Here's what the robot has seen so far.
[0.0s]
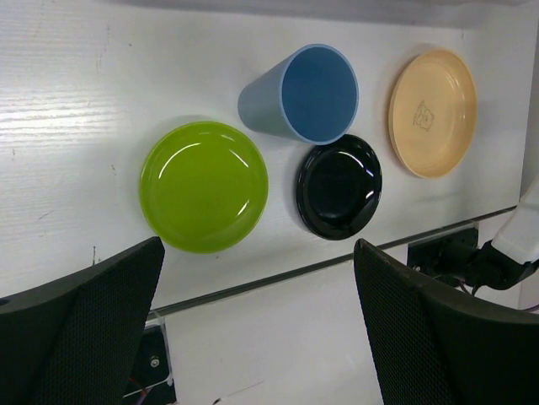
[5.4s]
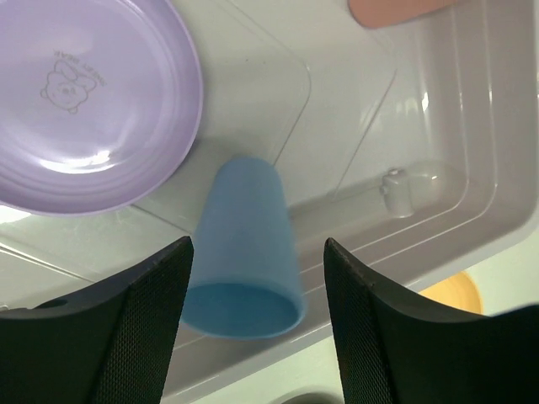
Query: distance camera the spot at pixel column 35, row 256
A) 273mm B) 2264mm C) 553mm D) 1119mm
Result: A)
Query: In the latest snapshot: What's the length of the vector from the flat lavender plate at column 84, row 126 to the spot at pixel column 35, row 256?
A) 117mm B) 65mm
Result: A)
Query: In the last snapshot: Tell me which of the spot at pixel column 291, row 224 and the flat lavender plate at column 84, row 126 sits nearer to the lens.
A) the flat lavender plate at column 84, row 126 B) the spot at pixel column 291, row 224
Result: A)
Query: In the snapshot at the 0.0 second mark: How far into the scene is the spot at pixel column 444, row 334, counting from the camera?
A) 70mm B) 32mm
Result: A)
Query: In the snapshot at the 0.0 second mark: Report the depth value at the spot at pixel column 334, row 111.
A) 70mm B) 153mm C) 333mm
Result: C)
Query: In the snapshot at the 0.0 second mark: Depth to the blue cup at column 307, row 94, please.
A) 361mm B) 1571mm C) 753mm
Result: A)
